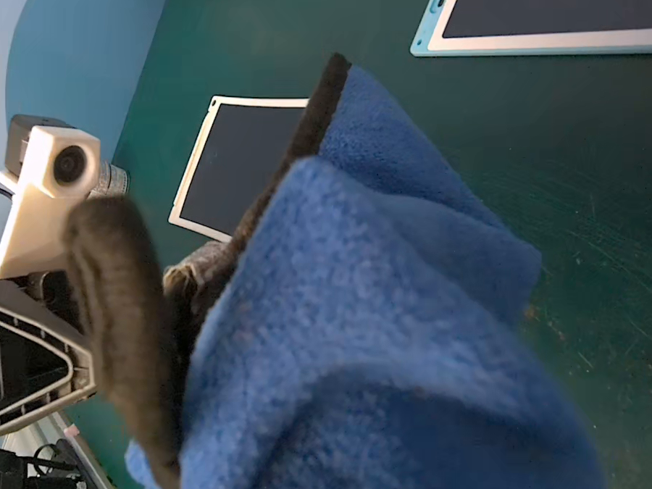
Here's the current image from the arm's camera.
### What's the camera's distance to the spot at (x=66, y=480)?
20 in

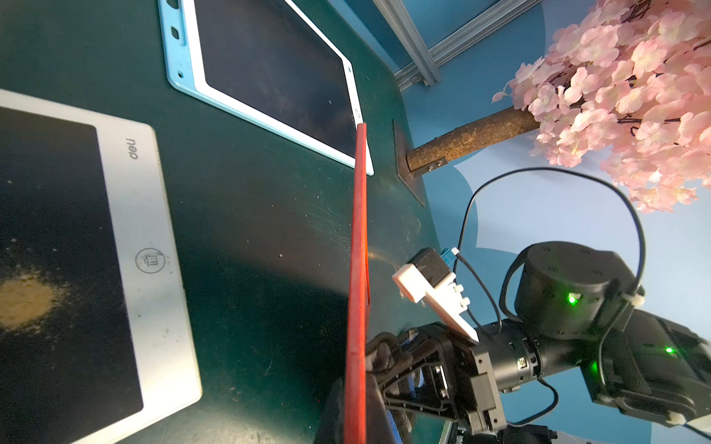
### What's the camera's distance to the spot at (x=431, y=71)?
23 in

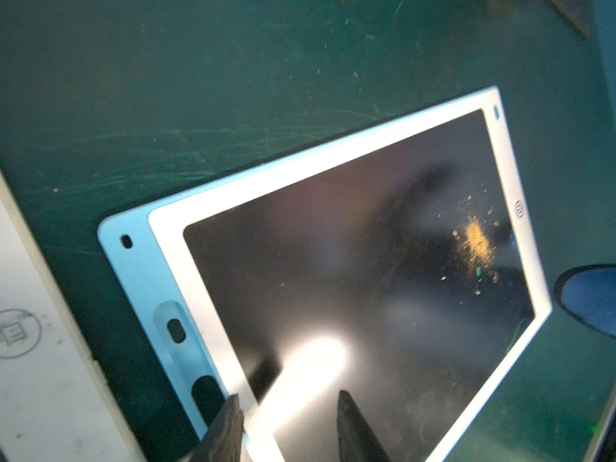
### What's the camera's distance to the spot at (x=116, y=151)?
3 in

